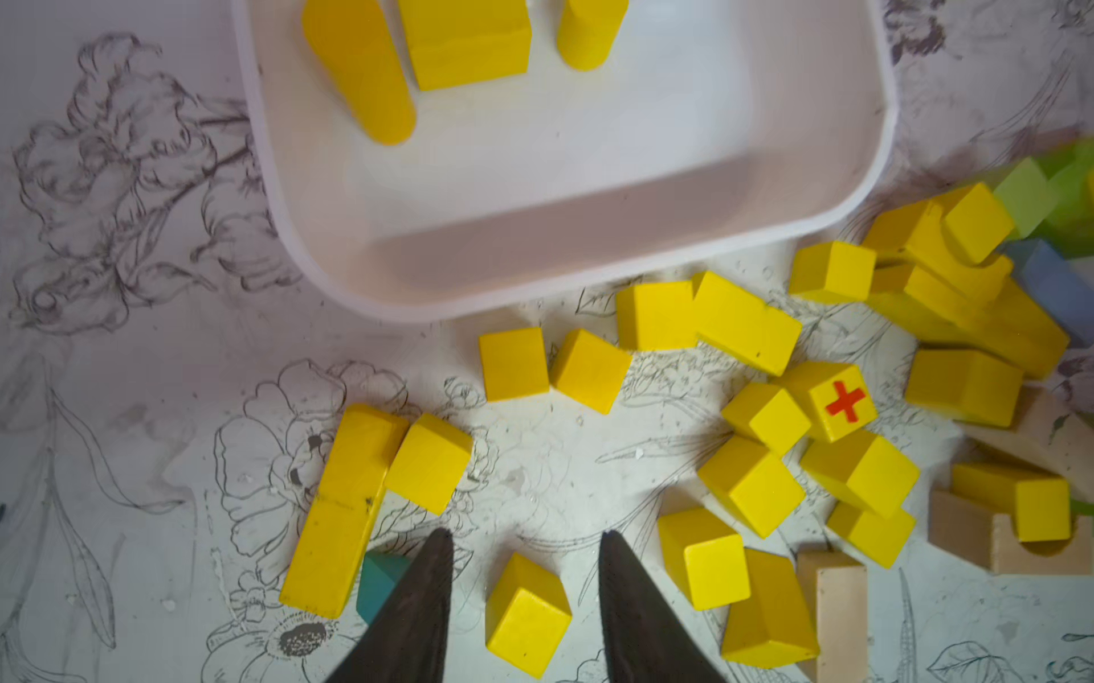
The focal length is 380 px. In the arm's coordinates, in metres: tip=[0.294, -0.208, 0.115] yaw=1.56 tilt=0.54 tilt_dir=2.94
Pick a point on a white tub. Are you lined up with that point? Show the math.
White tub: at (560, 179)
Where the gripper would land: (506, 448)
Offset right in the image ~ 0.030 m
Offset up in the image ~ 0.136 m
Image right, in the arm's axes = (cos(yaw), sin(yaw)) = (cos(1.56), sin(1.56)) = (0.011, 1.000)
Image up, in the arm's axes = (-sin(yaw), cos(yaw)) = (-1.000, 0.011)
Move = offset right * image right + offset up * image up = 0.030 * (0.011, 1.000) + 0.136 * (-1.000, 0.011) = (-0.136, 0.031) m
Target = tip + move = (0.294, -0.208) + (-0.136, 0.031) = (0.158, -0.177) m
Length of the move = sqrt((-0.136)**2 + 0.031**2) = 0.139 m
Lined up (within 0.02 m)? 0.139 >= 0.02, so no
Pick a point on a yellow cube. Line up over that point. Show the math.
Yellow cube: at (701, 542)
Where the gripper would land: (506, 448)
Offset right in the image ~ 0.090 m
Offset up in the image ~ -0.037 m
Image right, in the arm's axes = (cos(yaw), sin(yaw)) = (cos(1.56), sin(1.56)) = (0.011, 1.000)
Image up, in the arm's axes = (-sin(yaw), cos(yaw)) = (-1.000, 0.011)
Move = offset right * image right + offset up * image up = 0.090 * (0.011, 1.000) + (-0.037) * (-1.000, 0.011) = (0.038, 0.090) m
Target = tip + move = (0.294, -0.208) + (0.038, 0.090) = (0.332, -0.118) m
Length of the move = sqrt(0.038**2 + 0.090**2) = 0.098 m
Lined up to begin with (within 0.02 m)? 0.098 >= 0.02, so no
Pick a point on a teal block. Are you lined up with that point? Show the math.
Teal block: at (382, 567)
Where the gripper would land: (506, 448)
Offset right in the image ~ -0.060 m
Offset up in the image ~ -0.051 m
Image right, in the arm's axes = (cos(yaw), sin(yaw)) = (cos(1.56), sin(1.56)) = (0.011, 1.000)
Image up, in the arm's axes = (-sin(yaw), cos(yaw)) = (-1.000, 0.011)
Move = offset right * image right + offset up * image up = -0.060 * (0.011, 1.000) + (-0.051) * (-1.000, 0.011) = (0.050, -0.061) m
Target = tip + move = (0.294, -0.208) + (0.050, -0.061) = (0.344, -0.269) m
Length of the move = sqrt(0.050**2 + (-0.061)**2) = 0.079 m
Lined up (within 0.02 m)? 0.079 >= 0.02, so no
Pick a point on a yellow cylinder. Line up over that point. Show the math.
Yellow cylinder: at (347, 34)
Where the gripper would land: (506, 448)
Offset right in the image ~ -0.061 m
Offset up in the image ~ 0.157 m
Image right, in the arm's axes = (cos(yaw), sin(yaw)) = (cos(1.56), sin(1.56)) = (0.011, 1.000)
Image up, in the arm's axes = (-sin(yaw), cos(yaw)) = (-1.000, 0.011)
Move = offset right * image right + offset up * image up = -0.061 * (0.011, 1.000) + 0.157 * (-1.000, 0.011) = (-0.158, -0.059) m
Target = tip + move = (0.294, -0.208) + (-0.158, -0.059) = (0.136, -0.267) m
Length of the move = sqrt((-0.158)**2 + (-0.059)**2) = 0.169 m
Lined up to begin with (within 0.02 m)? 0.169 >= 0.02, so no
